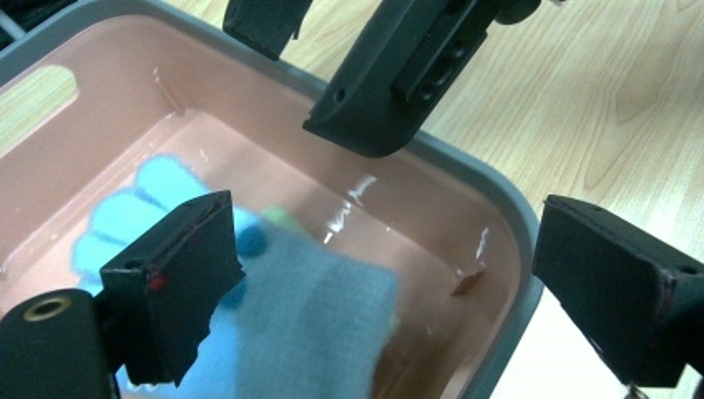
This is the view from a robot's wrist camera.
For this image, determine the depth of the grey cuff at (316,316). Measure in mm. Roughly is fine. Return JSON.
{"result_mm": 121}
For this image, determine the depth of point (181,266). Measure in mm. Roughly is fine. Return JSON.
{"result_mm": 70}
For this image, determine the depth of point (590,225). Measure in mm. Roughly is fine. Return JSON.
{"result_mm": 76}
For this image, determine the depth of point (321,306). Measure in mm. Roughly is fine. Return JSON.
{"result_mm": 122}
